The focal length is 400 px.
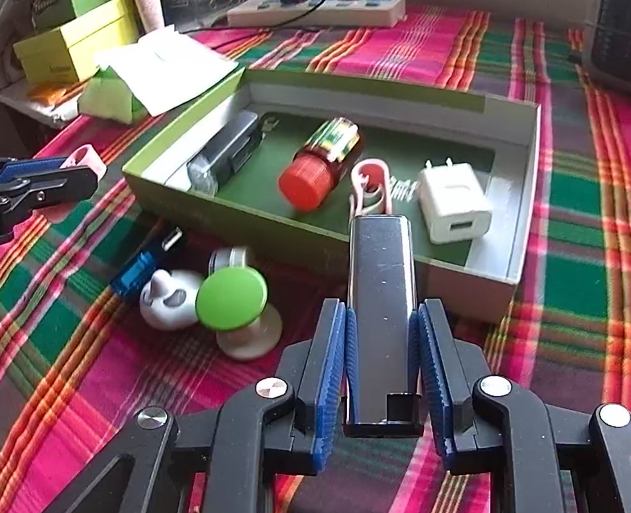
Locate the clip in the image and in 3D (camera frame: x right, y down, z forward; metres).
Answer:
(88, 158), at (-0.132, -0.051, 0.195)

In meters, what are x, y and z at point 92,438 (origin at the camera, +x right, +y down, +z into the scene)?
(-0.117, 0.095, 0.165)

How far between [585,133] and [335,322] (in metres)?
0.276

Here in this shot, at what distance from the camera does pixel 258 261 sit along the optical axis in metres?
0.220

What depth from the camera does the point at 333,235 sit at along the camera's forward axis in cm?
17.5

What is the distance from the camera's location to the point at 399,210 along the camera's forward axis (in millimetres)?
225

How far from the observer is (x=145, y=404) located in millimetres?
175

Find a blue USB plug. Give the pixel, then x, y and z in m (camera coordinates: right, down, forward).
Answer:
[142,270], at (-0.097, 0.010, 0.206)

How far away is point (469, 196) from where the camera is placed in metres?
0.196

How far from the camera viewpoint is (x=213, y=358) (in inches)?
7.37

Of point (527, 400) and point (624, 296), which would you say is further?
point (624, 296)

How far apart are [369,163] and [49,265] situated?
0.243 m

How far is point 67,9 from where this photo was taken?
451 millimetres

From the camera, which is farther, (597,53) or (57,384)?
(597,53)

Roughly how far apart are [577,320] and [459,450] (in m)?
0.141

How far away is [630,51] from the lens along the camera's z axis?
0.246m

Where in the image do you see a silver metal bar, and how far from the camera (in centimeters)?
(380, 290), 11.8 centimeters

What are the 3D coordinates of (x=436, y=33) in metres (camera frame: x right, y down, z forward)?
(0.139, -0.266, 0.402)

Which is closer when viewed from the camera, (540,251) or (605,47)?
(540,251)

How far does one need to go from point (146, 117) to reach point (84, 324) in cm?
24.0
